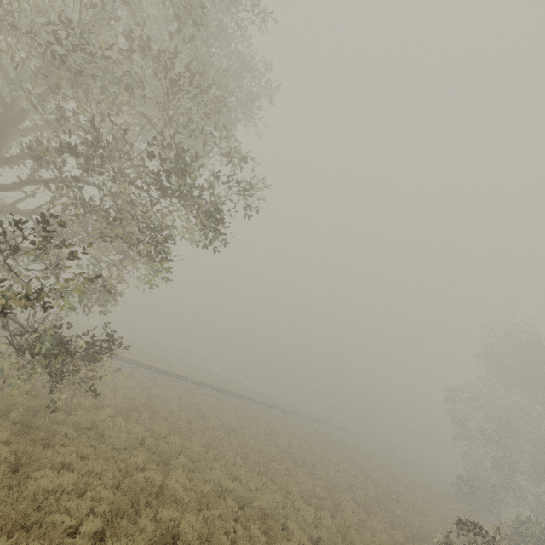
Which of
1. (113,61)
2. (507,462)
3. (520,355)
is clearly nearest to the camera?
(113,61)

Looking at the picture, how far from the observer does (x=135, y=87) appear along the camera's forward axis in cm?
680

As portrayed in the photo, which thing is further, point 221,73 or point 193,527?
point 221,73

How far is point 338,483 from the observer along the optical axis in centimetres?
1658

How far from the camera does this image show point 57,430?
930cm

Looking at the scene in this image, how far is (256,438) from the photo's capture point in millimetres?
19500

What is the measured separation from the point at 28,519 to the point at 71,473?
1.96 meters

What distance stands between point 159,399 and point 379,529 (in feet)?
45.2

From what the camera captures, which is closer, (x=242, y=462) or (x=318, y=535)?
(x=318, y=535)

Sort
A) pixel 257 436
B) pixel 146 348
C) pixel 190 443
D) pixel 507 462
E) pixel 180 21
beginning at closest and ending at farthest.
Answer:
1. pixel 180 21
2. pixel 190 443
3. pixel 257 436
4. pixel 507 462
5. pixel 146 348

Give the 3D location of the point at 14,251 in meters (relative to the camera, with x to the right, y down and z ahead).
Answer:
(-5.06, -0.41, 5.36)

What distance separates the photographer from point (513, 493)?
22.3 meters

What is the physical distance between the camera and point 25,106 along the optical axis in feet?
23.9

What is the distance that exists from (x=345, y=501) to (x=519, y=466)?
63.2 ft

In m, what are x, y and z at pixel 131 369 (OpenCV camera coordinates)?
(-12.22, 8.38, 23.62)

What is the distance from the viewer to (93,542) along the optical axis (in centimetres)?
621

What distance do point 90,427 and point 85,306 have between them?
498 centimetres

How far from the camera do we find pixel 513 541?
51.1 feet

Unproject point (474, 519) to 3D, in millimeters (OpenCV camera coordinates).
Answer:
(16653, 20299, 22438)

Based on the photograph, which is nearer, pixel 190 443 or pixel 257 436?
pixel 190 443

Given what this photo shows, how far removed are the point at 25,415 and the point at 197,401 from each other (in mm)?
14205
